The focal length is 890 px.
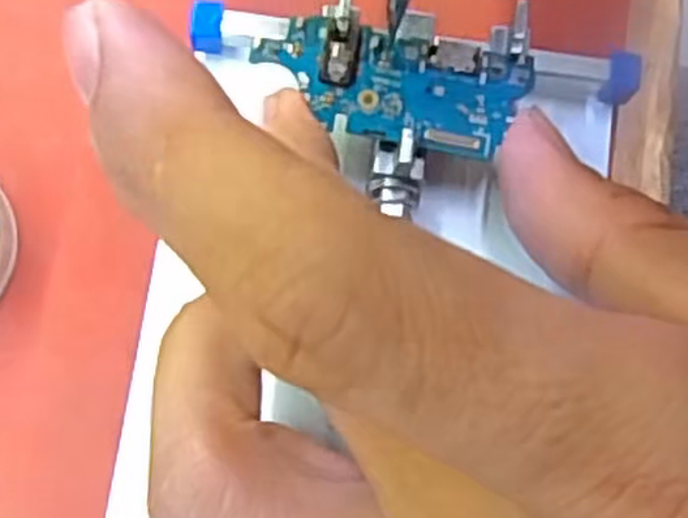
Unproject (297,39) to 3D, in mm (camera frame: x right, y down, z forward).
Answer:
(-8, -38, 156)

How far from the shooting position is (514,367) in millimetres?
80

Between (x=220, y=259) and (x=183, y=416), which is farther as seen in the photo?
(x=183, y=416)

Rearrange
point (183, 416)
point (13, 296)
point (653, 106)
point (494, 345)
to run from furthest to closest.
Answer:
point (653, 106) → point (13, 296) → point (183, 416) → point (494, 345)

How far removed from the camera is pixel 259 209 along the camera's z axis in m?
0.083

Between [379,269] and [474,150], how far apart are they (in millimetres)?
81

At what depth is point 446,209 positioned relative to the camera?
0.168 meters

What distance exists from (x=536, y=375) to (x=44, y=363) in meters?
0.106

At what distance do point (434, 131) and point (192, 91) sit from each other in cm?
7.2

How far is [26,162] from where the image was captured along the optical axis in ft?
0.548

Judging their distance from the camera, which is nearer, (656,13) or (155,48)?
(155,48)

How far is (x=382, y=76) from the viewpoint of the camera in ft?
0.516

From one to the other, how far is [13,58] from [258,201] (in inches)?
4.31

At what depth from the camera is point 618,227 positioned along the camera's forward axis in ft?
0.444

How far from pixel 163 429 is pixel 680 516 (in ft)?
0.198

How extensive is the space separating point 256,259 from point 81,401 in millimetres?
88

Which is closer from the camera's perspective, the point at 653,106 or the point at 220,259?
the point at 220,259

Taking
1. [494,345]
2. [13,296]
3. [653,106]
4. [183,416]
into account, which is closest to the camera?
[494,345]

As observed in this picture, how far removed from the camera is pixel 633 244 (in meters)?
0.134

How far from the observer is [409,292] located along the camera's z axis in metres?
0.081

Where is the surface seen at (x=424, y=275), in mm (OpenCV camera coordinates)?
(7, 2, 81)

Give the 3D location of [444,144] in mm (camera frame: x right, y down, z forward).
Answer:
(17, -20, 157)

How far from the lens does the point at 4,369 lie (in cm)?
15.7
